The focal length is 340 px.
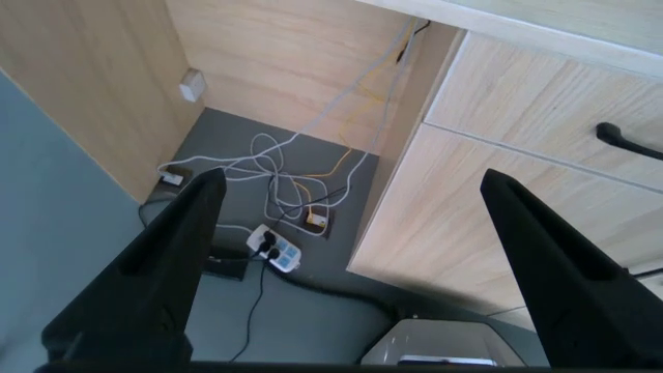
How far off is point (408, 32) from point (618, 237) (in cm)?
53.0

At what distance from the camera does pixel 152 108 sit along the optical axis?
3.039 ft

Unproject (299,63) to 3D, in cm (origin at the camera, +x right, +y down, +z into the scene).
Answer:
(-8.3, -33.4, 89.4)

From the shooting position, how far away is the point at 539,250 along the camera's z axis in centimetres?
9.8

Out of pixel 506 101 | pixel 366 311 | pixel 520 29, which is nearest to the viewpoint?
pixel 520 29

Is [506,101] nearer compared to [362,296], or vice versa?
[506,101]

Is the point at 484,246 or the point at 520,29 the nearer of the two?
the point at 520,29

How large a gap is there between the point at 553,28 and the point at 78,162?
1.229 meters

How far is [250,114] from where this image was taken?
1.138m

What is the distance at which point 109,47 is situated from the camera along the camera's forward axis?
29.29 inches

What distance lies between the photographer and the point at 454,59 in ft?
1.007

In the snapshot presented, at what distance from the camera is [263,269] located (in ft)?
3.175

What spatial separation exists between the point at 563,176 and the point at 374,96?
0.591 metres

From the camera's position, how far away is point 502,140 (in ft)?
1.225

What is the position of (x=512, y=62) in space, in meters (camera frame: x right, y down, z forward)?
(0.154, -0.111, 0.293)

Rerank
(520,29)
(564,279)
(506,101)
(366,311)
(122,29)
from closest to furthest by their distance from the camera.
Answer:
(564,279), (520,29), (506,101), (122,29), (366,311)

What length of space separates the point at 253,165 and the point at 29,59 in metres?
0.577

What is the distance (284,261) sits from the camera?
3.174 ft

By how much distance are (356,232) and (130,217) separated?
0.661 metres

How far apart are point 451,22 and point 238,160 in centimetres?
89.8

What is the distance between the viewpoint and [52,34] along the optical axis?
625 millimetres

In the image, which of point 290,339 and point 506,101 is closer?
point 506,101

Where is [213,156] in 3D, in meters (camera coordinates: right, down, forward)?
(-0.372, -0.112, 1.088)
